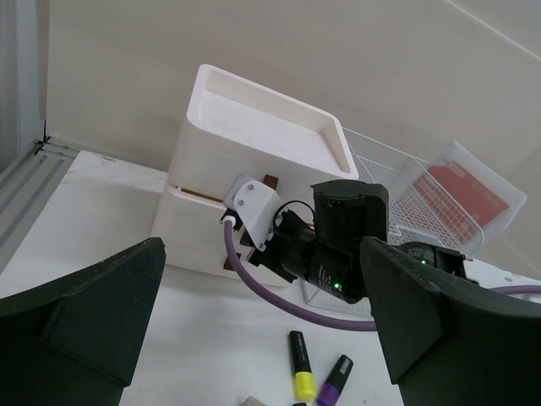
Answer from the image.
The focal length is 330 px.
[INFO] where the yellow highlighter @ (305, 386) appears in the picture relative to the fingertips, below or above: below
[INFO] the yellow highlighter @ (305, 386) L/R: right
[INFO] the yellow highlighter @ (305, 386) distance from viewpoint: 18.5 in
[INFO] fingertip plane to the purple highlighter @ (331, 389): 0.6 in
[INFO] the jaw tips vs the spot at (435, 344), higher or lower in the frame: higher
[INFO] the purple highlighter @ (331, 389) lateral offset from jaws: right 3.6 in
